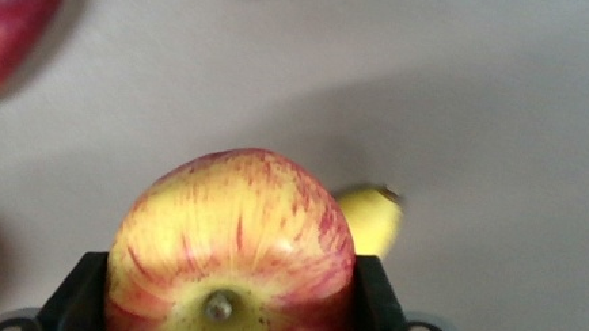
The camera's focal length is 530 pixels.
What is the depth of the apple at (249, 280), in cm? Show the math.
Real span ≈ 6.4 cm
Opposite edges: (107, 280), (352, 280)
Span in the image = 352 - 107 = 245 px
Depth = focal length · real span / span in the image = 530 · 6.4 / 245 = 13.8 cm
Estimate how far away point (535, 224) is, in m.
0.328
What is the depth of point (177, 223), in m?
0.131
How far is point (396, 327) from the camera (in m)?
0.113
